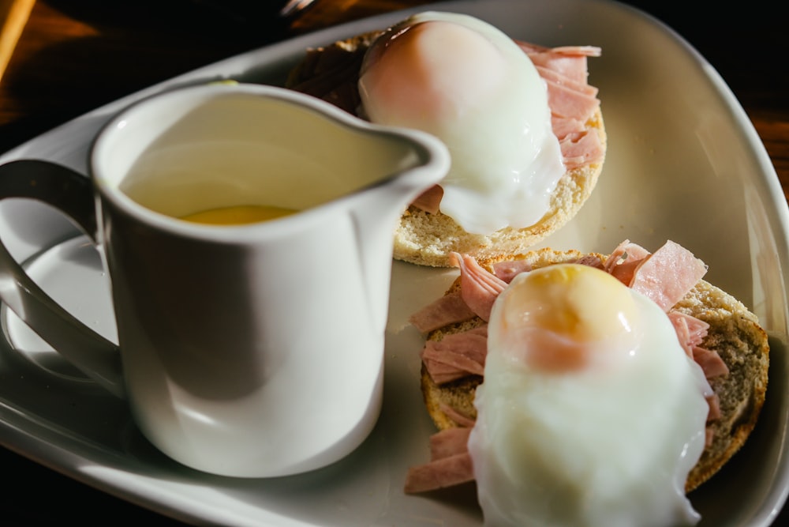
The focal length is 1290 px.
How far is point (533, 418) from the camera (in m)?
0.321
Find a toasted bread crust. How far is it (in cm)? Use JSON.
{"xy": [719, 339], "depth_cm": 36.5}
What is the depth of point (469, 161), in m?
0.397
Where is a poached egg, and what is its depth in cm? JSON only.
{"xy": [469, 114], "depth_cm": 39.6}
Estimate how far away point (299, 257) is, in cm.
28.4
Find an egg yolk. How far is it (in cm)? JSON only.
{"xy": [567, 318], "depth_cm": 32.9}
